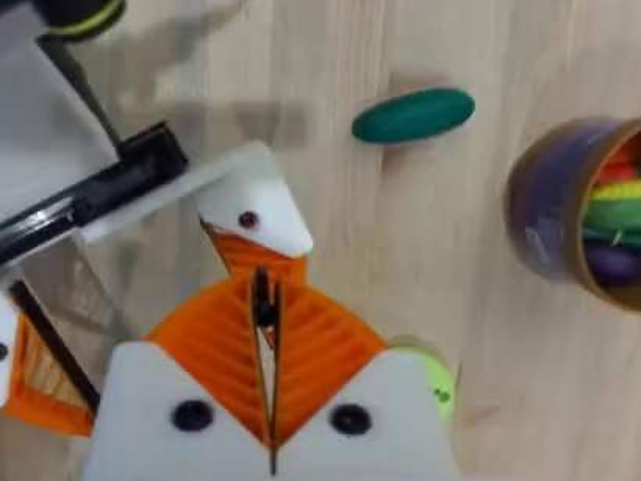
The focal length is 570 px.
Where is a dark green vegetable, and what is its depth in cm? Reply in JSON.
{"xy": [418, 114], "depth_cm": 41.3}
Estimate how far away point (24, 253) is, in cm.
25.0
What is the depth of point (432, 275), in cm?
48.0
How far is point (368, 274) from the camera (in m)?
0.47
